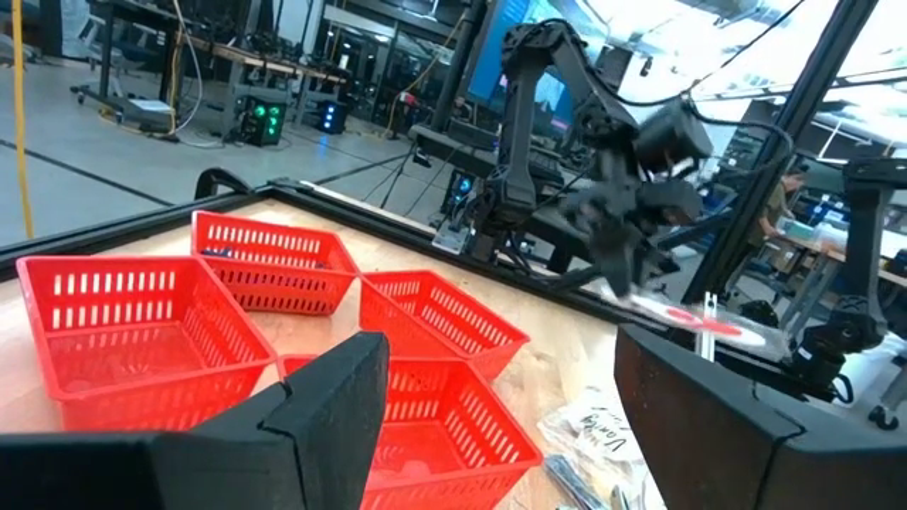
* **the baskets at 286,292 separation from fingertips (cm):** 37.7
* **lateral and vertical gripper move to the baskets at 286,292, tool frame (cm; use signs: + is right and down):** -17.6, 12.5
